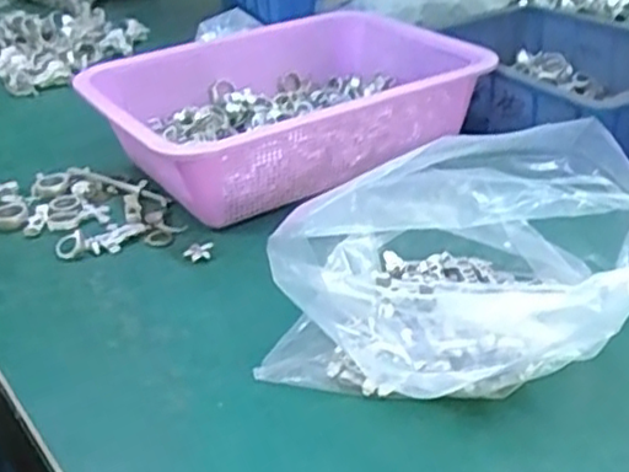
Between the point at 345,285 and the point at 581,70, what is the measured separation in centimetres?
48.8

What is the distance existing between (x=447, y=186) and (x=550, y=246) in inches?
2.54

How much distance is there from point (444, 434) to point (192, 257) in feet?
0.751

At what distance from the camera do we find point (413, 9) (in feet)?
2.519

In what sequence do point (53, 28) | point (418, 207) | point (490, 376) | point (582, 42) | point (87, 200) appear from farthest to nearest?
point (53, 28)
point (582, 42)
point (87, 200)
point (418, 207)
point (490, 376)

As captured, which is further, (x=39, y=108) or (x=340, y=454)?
(x=39, y=108)

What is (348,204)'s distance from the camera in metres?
0.417

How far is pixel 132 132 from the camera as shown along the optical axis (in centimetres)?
52.6

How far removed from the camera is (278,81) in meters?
0.725

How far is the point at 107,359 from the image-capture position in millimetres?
447

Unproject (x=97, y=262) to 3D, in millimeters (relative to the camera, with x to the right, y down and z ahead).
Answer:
(-152, 18, 542)

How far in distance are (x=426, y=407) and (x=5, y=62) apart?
0.724 m

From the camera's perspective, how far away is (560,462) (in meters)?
0.361

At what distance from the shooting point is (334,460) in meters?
0.370

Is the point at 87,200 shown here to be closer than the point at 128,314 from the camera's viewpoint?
No

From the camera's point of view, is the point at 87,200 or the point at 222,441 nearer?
the point at 222,441

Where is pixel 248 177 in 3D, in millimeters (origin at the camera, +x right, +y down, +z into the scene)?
(-47, -42, 549)

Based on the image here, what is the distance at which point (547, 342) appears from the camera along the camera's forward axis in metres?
0.349

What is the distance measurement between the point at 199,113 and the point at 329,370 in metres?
0.294

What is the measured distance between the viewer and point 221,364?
44.1cm

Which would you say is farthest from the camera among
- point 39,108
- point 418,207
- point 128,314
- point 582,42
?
point 39,108

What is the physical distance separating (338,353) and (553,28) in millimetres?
499

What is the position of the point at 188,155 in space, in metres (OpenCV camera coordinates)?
(-0.082, -0.053, 0.505)
